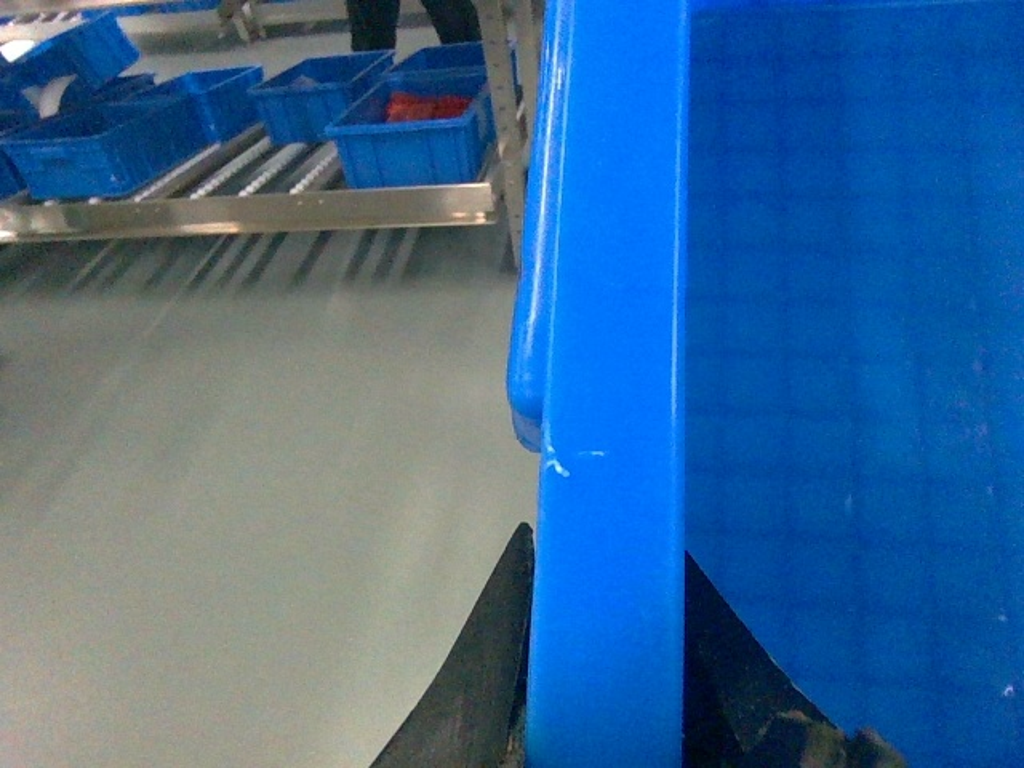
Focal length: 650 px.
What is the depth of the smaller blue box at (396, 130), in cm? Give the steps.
Actual span ≈ 39.8 cm
Edge pixels: (328, 134), (491, 126)
Span in pixels = √((491 - 328)² + (134 - 126)²) = 163 px
Depth = focal length · actual span / span in pixels = 650 · 39.8 / 163 = 158.7 cm
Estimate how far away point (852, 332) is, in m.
0.228
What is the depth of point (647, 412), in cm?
6.8
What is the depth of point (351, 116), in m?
1.694
